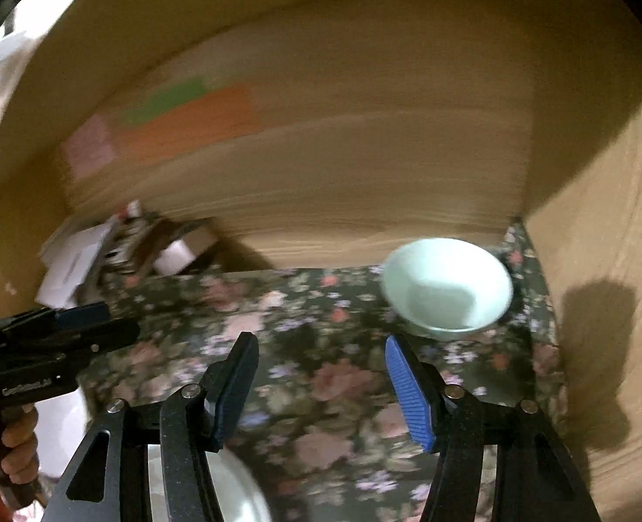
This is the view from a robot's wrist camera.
Q1. Range to the point at (261, 119) in inches?
A1. 10

Q2. How far from the camera would you say the point at (121, 147) is in inches?
A2. 11

Q3. how far away is the point at (415, 399) from the camera in this shot
[inches]
A3. 3

Q4. What distance separates the point at (447, 134) from the camera in inches?
A4. 9

